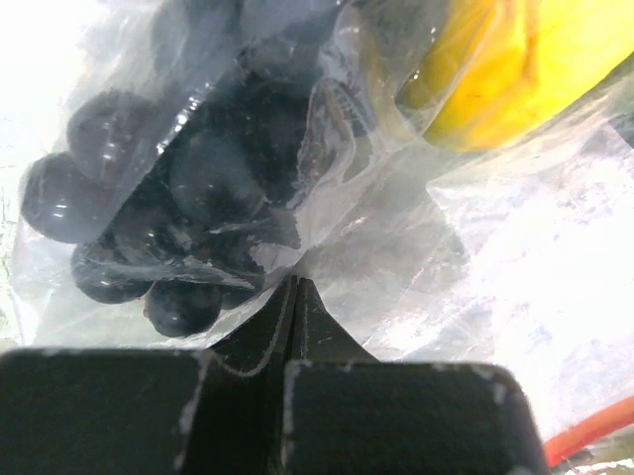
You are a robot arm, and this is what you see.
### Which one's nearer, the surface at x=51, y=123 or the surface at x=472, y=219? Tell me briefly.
The surface at x=51, y=123, it seems.

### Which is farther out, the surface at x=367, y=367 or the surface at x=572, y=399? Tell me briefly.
The surface at x=572, y=399, by depth.

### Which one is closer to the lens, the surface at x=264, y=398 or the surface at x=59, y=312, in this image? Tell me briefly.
Looks like the surface at x=264, y=398.

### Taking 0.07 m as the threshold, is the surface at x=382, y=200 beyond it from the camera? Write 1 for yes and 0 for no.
1

